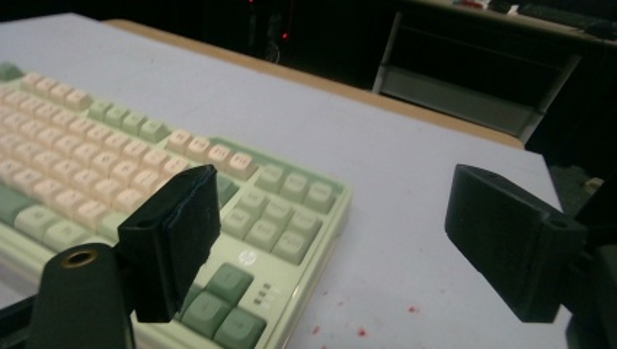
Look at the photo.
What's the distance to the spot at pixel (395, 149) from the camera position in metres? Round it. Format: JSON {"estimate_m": 0.4}
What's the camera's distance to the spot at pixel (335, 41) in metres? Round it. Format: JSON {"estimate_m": 1.7}
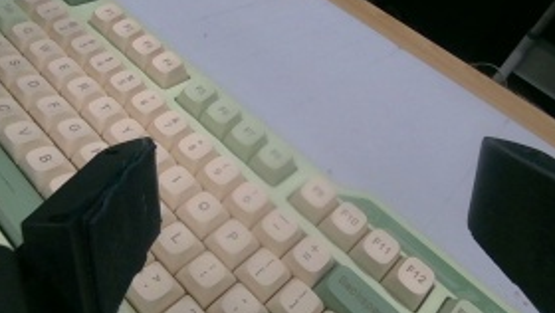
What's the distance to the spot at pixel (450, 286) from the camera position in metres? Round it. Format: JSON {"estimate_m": 0.2}
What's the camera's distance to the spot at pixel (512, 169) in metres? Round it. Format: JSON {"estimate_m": 0.1}
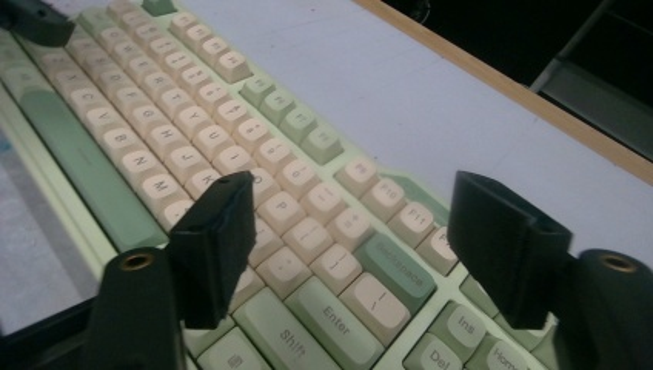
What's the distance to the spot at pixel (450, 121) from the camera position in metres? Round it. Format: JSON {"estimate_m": 0.3}
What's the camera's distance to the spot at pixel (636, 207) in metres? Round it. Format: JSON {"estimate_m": 0.3}
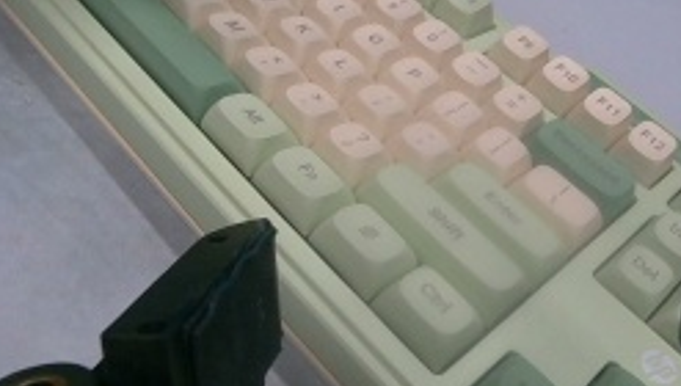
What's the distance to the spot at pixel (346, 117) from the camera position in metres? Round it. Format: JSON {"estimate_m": 0.2}
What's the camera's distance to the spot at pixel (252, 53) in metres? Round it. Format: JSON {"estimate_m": 0.2}
